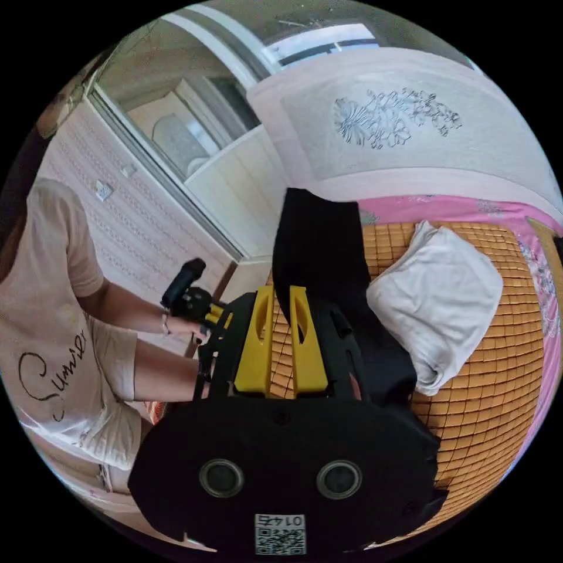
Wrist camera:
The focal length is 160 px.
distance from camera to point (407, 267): 31 cm
